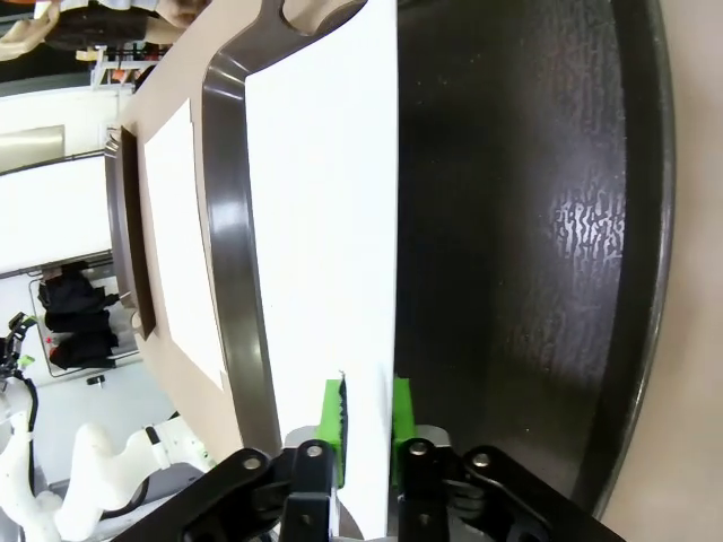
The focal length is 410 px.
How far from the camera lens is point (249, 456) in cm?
9.3

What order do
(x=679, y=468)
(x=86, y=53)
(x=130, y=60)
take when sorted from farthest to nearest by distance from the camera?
(x=130, y=60)
(x=86, y=53)
(x=679, y=468)

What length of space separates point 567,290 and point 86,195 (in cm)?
417.6

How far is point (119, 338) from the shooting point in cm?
385.0

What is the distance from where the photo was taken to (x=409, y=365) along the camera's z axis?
19.3cm

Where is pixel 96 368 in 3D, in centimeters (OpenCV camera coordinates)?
(-293.9, 95.5, 370.9)

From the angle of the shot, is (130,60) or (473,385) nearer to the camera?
(473,385)

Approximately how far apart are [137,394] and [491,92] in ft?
15.946

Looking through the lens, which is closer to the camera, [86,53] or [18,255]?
[86,53]

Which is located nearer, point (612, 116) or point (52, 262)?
point (612, 116)

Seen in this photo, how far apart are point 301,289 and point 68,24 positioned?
7.284 ft

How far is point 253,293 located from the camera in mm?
298

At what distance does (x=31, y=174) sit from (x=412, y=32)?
4242 millimetres

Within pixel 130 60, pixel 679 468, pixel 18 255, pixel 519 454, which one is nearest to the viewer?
pixel 679 468

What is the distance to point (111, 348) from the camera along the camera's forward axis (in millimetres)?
3721

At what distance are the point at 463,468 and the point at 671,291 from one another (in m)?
0.083

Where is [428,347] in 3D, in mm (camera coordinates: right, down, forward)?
(29, 30, 181)

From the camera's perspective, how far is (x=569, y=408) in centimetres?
13.0

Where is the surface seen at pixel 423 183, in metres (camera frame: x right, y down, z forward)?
(0.024, -0.041, 0.166)

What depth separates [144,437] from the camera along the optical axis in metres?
0.846

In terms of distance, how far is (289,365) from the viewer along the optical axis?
11.05 inches

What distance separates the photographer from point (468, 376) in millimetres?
167

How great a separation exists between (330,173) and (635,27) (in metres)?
0.152
